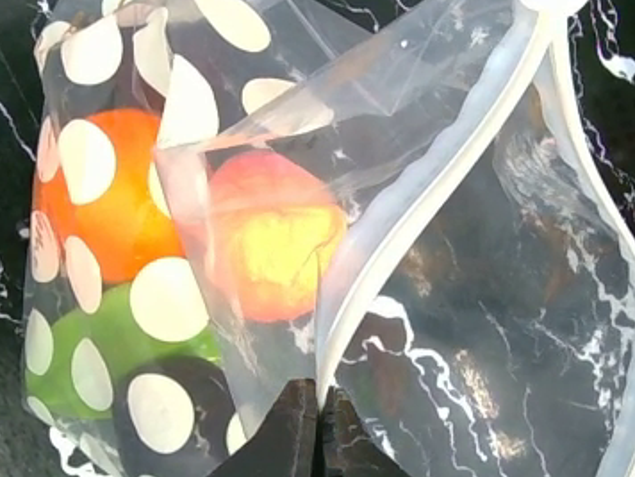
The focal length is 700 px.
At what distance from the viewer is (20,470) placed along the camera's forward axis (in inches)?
12.69

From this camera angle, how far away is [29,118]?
1.109 ft

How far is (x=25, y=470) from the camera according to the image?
1.059 feet

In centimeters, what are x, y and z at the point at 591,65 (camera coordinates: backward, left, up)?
(-43.8, -16.9, 10.6)

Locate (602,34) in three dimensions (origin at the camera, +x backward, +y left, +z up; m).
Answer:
(-0.443, -0.177, 0.126)

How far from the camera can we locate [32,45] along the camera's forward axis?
341 millimetres

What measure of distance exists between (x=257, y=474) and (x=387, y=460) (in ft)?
0.063

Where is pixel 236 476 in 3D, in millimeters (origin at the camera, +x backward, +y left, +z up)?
(-88, 11, -31)

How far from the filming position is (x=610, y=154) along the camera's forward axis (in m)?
0.438

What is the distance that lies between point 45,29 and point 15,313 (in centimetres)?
13.3

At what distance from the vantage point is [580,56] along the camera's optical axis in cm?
43.6

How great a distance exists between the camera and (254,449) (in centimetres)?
9.9

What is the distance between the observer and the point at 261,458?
95 millimetres

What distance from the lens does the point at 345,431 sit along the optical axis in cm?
10.7
